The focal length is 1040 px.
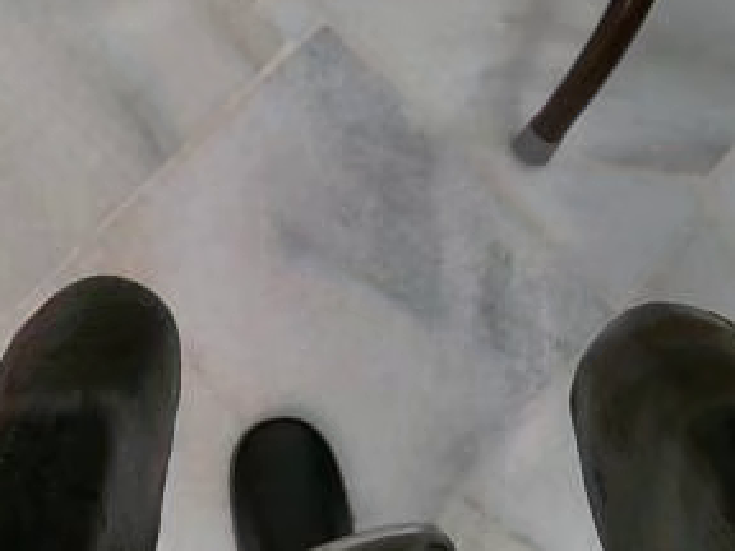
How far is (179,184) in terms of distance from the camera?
0.657 metres

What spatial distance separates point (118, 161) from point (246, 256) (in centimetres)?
10.1

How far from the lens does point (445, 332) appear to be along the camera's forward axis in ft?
2.198

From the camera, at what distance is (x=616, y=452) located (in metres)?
0.096

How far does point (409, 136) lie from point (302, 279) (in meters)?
0.117

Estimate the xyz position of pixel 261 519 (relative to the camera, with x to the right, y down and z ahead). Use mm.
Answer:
(-63, 145, 607)

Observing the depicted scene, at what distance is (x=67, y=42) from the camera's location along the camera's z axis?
656 mm

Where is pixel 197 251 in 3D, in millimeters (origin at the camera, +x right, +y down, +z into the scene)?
(-108, -15, 654)

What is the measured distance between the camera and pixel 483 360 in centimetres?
67.2

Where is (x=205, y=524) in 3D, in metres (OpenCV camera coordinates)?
(-0.102, 0.156, 0.638)

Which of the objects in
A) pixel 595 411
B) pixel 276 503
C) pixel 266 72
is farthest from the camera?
pixel 266 72

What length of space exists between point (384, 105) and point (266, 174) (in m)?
0.089

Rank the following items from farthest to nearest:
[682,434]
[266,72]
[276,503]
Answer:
[266,72] → [276,503] → [682,434]

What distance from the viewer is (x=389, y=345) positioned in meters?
0.664

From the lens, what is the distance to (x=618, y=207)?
69.4 cm

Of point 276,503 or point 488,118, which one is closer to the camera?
point 276,503

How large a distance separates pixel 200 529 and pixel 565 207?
314 millimetres

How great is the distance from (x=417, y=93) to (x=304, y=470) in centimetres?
25.4

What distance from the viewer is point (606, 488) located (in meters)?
0.100

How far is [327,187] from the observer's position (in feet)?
2.195

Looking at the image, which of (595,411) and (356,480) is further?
(356,480)

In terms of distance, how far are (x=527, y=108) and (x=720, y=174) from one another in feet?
0.457

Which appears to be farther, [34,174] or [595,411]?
[34,174]
